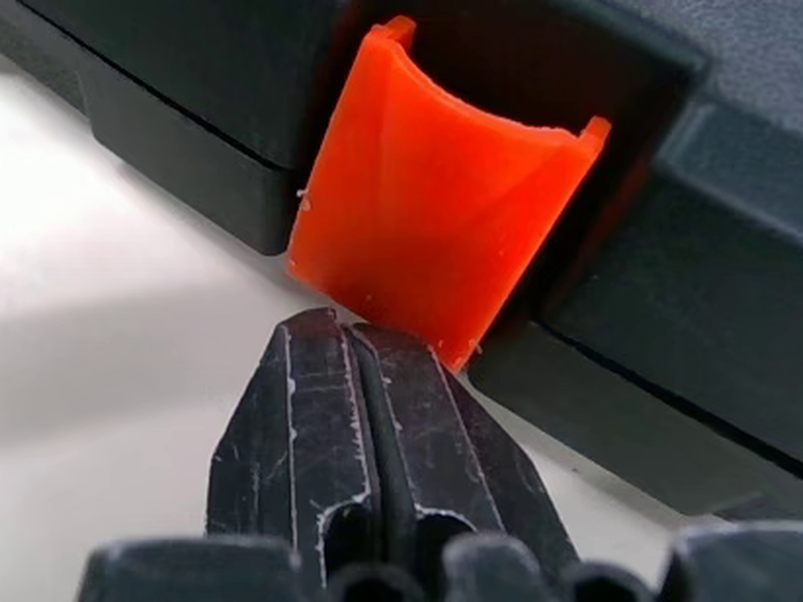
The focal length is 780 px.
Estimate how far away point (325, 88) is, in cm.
8.6
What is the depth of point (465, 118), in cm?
7.1
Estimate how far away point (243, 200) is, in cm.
11.7
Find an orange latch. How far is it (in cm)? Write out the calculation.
Pixel: (444, 215)
Endpoints: (322, 138), (539, 250)
Apparent size = √((539 - 322)² + (250 - 138)²) = 244 px
Physical size ≈ 2.7 cm
Depth = focal length × physical size / apparent size = 780 × 2.7 / 244 = 8.6 cm
